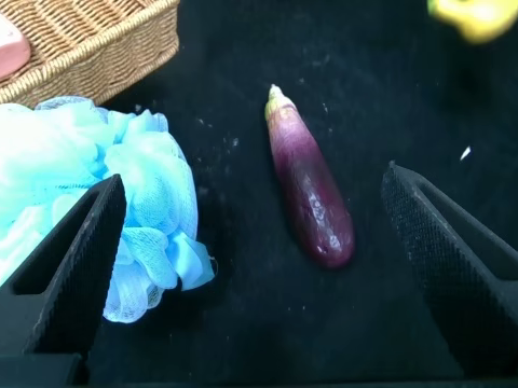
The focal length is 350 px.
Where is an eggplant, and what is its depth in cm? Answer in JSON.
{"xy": [319, 216], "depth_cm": 25.7}
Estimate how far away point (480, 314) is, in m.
0.08
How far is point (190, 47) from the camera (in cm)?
33.8
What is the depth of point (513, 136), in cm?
35.8
